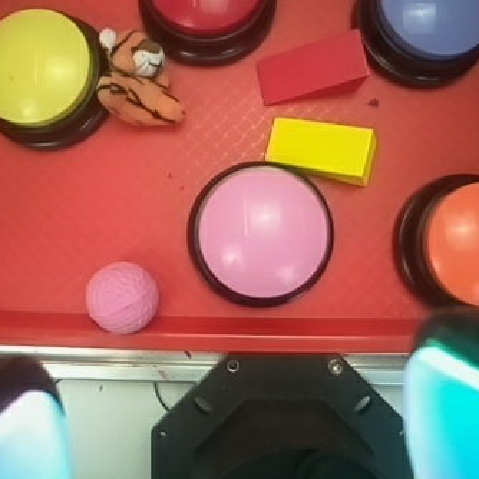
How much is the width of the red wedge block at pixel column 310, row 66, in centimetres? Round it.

Approximately 3 centimetres.

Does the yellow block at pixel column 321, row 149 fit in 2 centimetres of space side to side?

No.

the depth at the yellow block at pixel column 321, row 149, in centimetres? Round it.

Approximately 28 centimetres.

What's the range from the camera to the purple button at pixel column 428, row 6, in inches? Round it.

Approximately 11 inches.

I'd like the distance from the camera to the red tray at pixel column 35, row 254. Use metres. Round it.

Approximately 0.30 metres.

